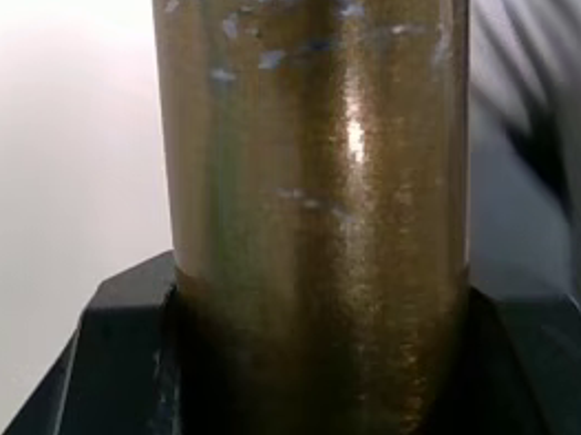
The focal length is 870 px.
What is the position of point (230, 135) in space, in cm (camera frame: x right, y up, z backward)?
(-0.5, 0.6, -6.9)

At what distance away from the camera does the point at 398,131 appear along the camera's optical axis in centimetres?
6.9

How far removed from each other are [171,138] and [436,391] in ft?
0.10

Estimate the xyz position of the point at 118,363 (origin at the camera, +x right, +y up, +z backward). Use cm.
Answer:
(-1.4, -1.2, -7.0)

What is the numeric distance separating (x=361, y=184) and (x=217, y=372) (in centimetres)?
2.0

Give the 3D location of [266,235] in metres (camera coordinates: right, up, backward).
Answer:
(-0.002, -0.001, -0.070)

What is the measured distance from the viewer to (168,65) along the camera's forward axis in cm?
7.2

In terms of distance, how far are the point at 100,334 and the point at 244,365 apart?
0.041 ft

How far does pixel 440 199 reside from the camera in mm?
72

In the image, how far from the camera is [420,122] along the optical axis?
7.0 centimetres

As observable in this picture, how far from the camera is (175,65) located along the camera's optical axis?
0.07 m

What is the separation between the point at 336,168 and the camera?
0.07 metres

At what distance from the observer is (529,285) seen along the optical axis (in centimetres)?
8.0

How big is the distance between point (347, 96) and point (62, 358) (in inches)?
1.29

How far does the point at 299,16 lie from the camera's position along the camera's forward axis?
65 millimetres

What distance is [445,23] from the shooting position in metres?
0.07
